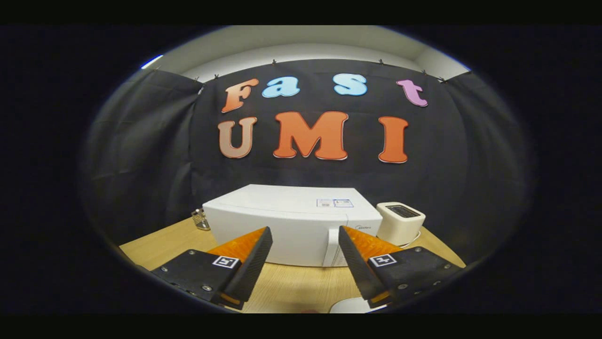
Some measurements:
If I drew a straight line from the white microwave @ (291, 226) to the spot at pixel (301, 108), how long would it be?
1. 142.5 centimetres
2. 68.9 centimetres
2.
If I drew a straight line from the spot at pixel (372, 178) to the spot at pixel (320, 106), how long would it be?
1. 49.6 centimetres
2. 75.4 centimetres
1.
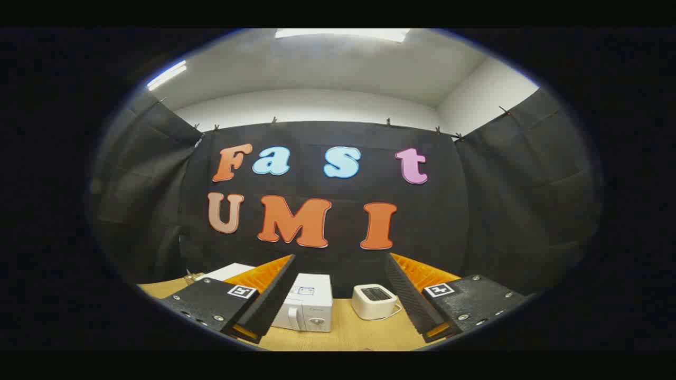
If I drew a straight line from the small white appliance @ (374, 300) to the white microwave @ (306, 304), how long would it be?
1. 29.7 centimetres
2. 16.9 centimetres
1.
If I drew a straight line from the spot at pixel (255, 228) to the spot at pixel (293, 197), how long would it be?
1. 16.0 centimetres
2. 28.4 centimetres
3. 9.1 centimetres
2.
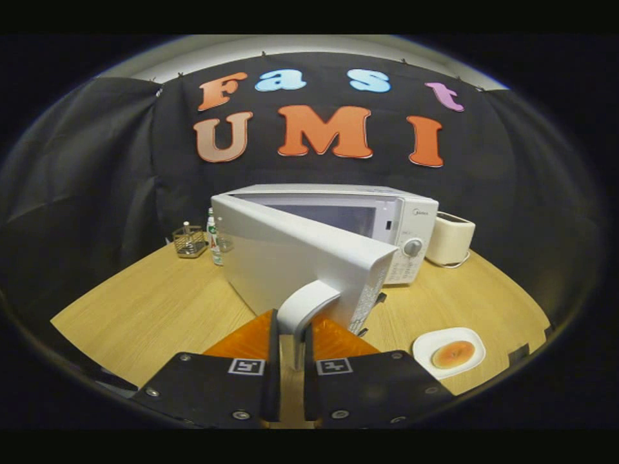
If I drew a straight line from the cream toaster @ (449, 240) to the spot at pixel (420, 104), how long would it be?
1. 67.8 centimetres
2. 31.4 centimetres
1.
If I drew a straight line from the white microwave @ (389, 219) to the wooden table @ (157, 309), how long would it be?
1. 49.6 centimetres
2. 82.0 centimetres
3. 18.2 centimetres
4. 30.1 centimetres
1.
